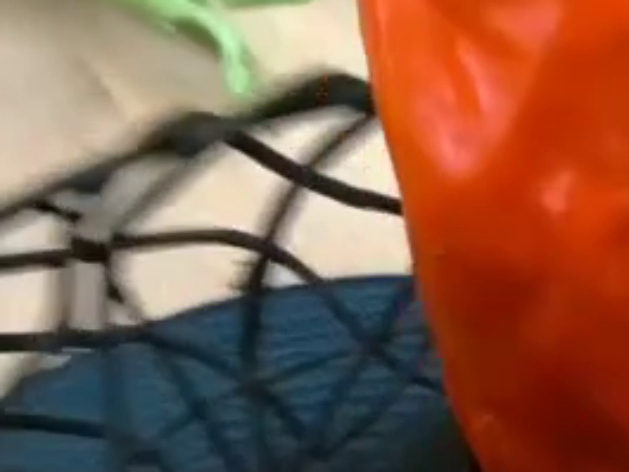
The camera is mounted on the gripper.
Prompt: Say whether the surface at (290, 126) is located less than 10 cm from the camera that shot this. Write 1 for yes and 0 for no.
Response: 0

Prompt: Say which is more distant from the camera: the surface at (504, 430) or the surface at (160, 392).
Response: The surface at (160, 392).

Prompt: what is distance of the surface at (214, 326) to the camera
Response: ~23.4 cm.

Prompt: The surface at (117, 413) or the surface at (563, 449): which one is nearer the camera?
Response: The surface at (563, 449).

